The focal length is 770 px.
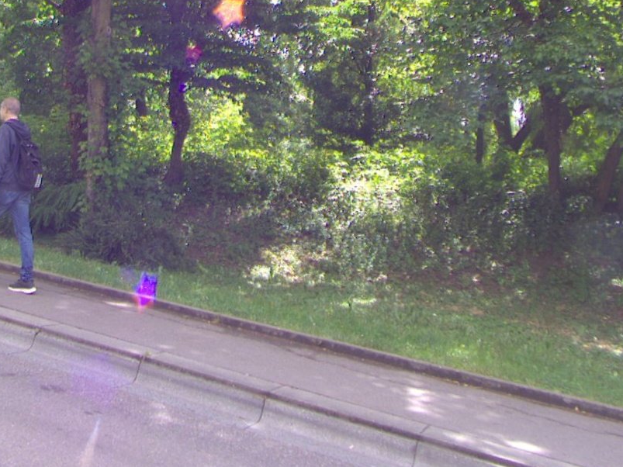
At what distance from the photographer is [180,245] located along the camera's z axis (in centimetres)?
1146

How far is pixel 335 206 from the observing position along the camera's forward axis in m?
14.4

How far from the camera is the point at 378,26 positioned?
20.2 meters

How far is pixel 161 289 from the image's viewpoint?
828 cm

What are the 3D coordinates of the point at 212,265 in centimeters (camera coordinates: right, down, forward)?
(-158, 50, 1219)

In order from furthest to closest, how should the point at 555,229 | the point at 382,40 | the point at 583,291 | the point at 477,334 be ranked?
1. the point at 382,40
2. the point at 555,229
3. the point at 583,291
4. the point at 477,334

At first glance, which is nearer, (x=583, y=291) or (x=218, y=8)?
(x=583, y=291)

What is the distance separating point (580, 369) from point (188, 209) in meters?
8.30

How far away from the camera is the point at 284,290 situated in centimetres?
1096

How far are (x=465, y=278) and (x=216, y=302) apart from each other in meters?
4.87

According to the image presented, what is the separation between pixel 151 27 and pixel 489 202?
648cm

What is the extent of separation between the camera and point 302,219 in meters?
13.9

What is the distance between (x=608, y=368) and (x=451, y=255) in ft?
14.5

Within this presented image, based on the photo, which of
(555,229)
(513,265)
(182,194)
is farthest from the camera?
(182,194)

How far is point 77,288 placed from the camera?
8.07m

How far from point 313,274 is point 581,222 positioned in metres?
4.38

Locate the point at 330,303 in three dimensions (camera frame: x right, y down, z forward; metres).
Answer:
(0.20, 0.86, 10.16)

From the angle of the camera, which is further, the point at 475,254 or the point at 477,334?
the point at 475,254

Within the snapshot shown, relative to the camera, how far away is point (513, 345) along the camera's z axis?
29.2ft

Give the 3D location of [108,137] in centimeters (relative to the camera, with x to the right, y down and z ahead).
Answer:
(-300, -136, 1100)

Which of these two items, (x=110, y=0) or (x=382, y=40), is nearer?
(x=110, y=0)

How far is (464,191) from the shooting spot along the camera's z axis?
598 inches

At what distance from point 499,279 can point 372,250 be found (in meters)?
1.94
